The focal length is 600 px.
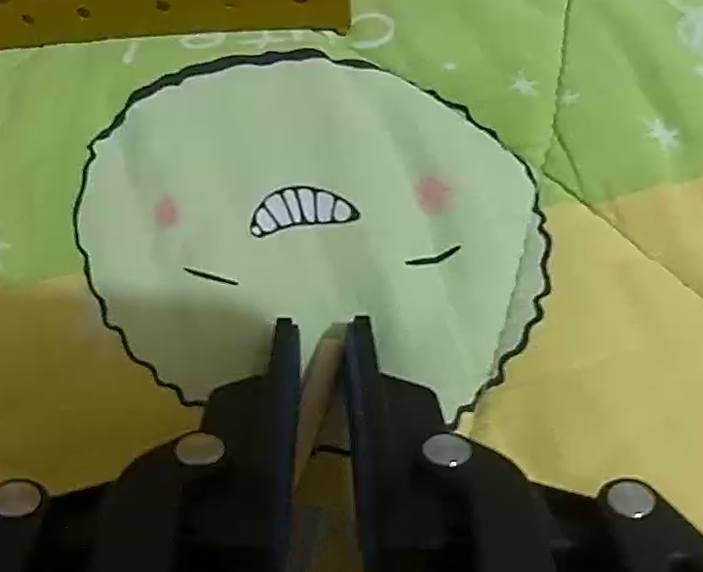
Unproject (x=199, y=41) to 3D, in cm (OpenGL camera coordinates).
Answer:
(-4.8, 7.5, -17.2)

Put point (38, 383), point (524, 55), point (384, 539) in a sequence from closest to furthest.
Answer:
point (384, 539) → point (38, 383) → point (524, 55)

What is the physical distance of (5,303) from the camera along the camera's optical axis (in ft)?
0.42

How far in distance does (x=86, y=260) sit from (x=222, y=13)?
9.1 centimetres

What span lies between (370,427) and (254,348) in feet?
0.14

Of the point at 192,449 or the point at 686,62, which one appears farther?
the point at 686,62

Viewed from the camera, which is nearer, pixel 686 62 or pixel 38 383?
pixel 38 383

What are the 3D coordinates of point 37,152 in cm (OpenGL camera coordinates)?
(-8.8, 3.5, -15.0)

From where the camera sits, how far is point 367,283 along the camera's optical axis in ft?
0.44

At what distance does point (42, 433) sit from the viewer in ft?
0.38

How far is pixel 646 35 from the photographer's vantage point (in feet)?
0.54

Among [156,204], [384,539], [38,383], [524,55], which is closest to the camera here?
[384,539]

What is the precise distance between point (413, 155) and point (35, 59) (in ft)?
0.43

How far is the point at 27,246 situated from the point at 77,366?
0.121 feet

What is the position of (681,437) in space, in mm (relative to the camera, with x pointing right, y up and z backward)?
(71, -36, -114)

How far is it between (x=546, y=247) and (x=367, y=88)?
0.219ft

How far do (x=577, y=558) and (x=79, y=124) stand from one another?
15.9 cm

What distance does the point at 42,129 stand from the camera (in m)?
0.15

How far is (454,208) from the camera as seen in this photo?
142mm

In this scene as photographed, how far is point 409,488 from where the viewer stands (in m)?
0.08

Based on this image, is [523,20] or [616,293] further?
[523,20]

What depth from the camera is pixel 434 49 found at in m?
0.17

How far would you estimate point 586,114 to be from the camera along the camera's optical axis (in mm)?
153
